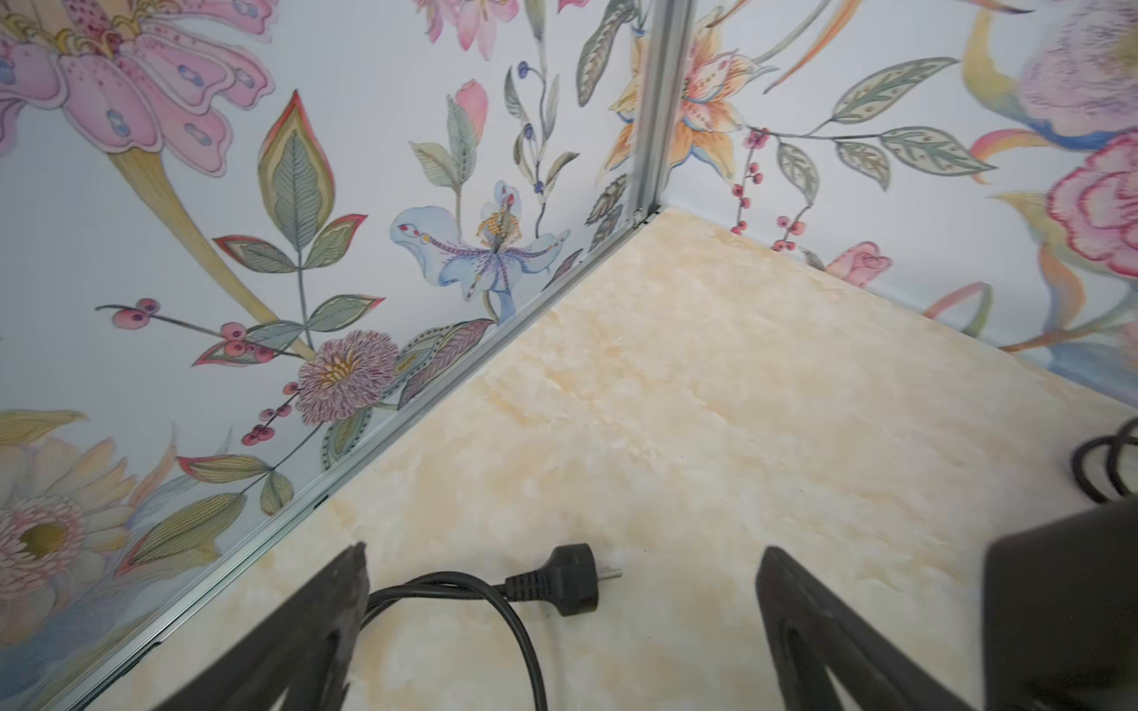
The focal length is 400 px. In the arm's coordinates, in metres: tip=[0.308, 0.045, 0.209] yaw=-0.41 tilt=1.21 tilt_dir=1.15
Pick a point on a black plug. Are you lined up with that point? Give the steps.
Black plug: pixel (558, 583)
Where the gripper would land, going straight down: (555, 668)
Error right in the picture: about 0.001 m
Error up in the picture: about 0.036 m
Picture right, in the arm's axes = (cos(yaw), sin(yaw)) = (cos(-0.41), sin(-0.41)) = (0.917, -0.399)
Picture up, in the arm's axes = (-sin(yaw), cos(yaw)) = (0.399, 0.917)
Move = error right * picture right + error up * picture up = 0.001 * (0.917, -0.399) + 0.036 * (0.399, 0.917) = (0.015, 0.033) m
Target = tip + move = (0.308, 0.045) + (0.015, 0.033) = (0.323, 0.078) m
Length of the move = sqrt(0.015^2 + 0.033^2) = 0.036 m
Lined up (within 0.02 m)? 0.036 >= 0.02, so no
